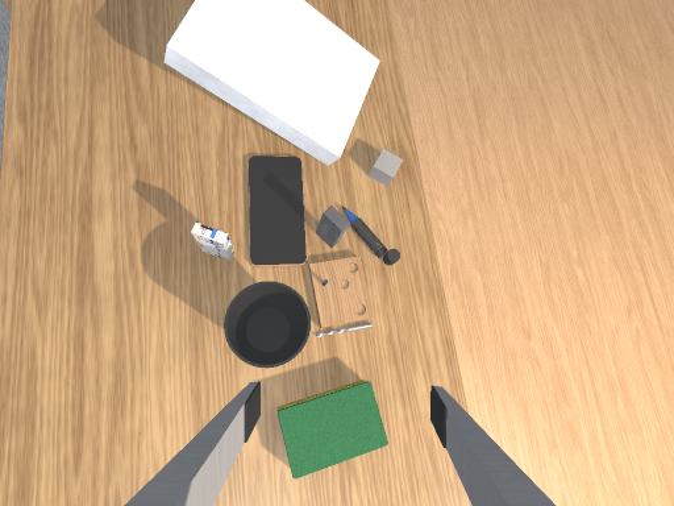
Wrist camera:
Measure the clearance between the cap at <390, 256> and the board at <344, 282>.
34 mm
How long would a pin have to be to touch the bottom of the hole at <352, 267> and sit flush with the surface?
4 mm
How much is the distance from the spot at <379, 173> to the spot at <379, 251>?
112 mm
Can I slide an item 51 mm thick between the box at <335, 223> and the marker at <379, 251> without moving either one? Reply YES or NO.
NO
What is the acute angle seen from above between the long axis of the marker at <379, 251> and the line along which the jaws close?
48°
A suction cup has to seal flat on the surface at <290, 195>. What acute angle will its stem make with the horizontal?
90°
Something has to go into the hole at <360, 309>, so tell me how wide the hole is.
16 mm
